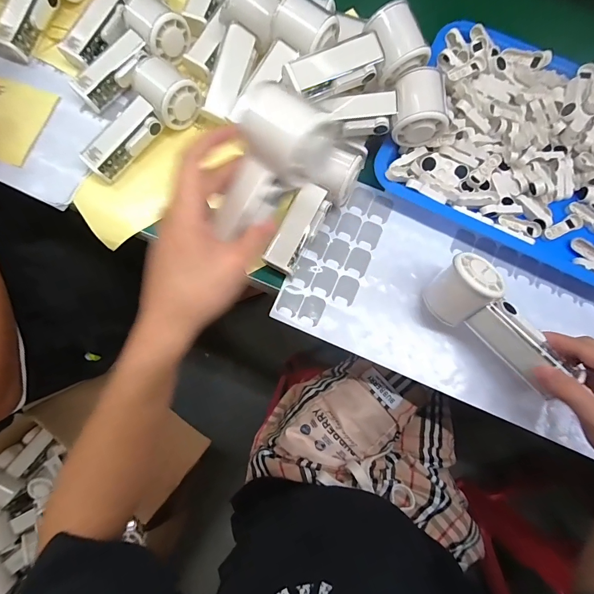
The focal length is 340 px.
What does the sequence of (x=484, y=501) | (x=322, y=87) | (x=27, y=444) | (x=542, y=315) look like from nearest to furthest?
(x=322, y=87), (x=542, y=315), (x=27, y=444), (x=484, y=501)

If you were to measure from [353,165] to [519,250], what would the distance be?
210 mm

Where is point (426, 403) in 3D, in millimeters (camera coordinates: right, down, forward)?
(194, 160, 505)

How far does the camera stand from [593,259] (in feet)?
1.286

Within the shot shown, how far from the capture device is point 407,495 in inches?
17.65

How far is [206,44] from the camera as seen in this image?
419 mm

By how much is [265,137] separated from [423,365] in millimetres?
282

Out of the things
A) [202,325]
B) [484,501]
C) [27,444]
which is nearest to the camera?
[202,325]

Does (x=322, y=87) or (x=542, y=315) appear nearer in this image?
(x=322, y=87)

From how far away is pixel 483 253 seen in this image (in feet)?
1.330

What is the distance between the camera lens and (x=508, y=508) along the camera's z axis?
2.895 ft

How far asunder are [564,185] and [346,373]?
0.358 meters

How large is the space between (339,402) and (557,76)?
490 millimetres

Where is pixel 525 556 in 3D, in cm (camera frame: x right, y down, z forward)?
(58.2, 65.8, 84.7)

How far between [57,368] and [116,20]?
48.4 centimetres

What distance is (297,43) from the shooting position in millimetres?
361

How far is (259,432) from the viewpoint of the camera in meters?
0.558

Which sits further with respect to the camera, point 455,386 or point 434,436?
point 434,436

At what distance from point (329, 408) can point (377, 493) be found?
0.121 metres

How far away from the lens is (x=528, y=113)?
41.3 cm

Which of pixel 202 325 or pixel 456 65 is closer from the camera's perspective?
pixel 202 325

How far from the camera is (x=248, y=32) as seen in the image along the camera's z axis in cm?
39.2

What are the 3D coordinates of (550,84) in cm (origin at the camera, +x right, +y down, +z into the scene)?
(30.8, -25.7, 41.2)
